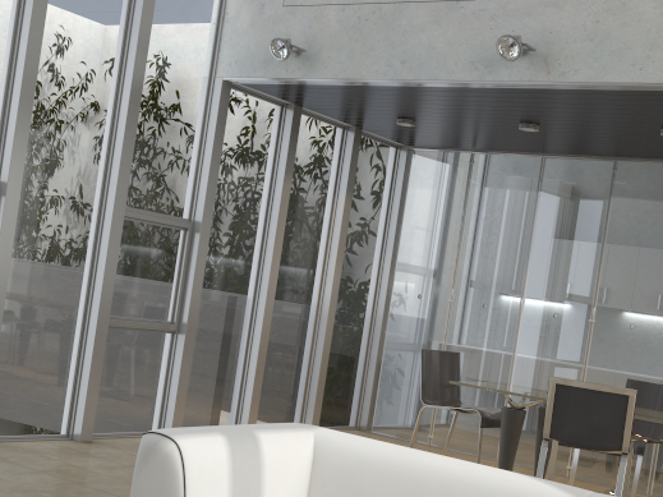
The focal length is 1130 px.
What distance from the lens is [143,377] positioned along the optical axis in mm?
8169

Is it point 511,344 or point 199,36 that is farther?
point 511,344

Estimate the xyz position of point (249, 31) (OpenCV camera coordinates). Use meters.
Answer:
(-0.60, -1.58, 8.31)

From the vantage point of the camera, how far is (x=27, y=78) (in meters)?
6.91

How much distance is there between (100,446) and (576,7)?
13.6 ft

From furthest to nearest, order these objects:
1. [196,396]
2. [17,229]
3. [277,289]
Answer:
[277,289] → [196,396] → [17,229]

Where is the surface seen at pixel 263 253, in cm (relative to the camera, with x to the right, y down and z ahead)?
(-55, 4, 916)

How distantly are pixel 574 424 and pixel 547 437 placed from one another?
20 cm

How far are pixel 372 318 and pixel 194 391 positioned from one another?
250cm

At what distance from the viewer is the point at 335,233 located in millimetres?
9905

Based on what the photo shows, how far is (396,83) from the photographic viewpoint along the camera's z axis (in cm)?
760

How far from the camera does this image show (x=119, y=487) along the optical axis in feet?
20.4

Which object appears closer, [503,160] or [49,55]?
[49,55]

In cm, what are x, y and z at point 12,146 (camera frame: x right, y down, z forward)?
(-194, -62, 687)

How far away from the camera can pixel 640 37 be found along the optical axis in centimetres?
667

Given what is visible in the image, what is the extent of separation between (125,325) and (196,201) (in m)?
1.11

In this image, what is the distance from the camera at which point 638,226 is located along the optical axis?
369 inches

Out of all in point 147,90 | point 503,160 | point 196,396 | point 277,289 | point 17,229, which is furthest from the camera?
point 503,160

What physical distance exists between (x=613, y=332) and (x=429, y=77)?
3.15m

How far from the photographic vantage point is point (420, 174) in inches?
417

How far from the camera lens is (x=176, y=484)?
3.69m

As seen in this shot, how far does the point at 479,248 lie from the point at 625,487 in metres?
3.06

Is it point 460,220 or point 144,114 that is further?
point 460,220
